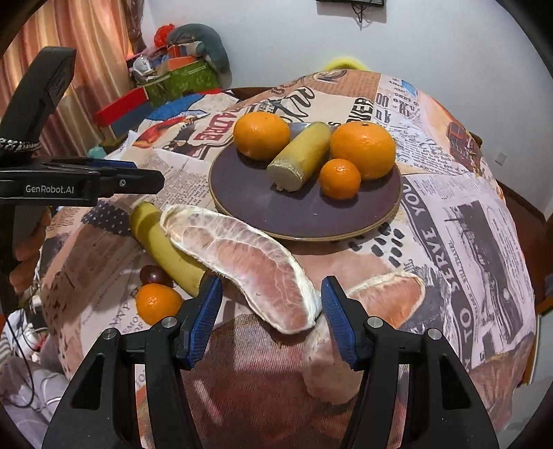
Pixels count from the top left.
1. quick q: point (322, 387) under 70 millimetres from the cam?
No
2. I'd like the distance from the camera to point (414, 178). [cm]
Around 19.6 centimetres
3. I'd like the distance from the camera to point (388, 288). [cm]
Around 11.6 centimetres
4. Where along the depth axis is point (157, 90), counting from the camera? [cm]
Around 117.5 centimetres
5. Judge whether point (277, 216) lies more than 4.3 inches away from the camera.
Yes
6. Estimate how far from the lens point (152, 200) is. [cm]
Around 21.1 centimetres
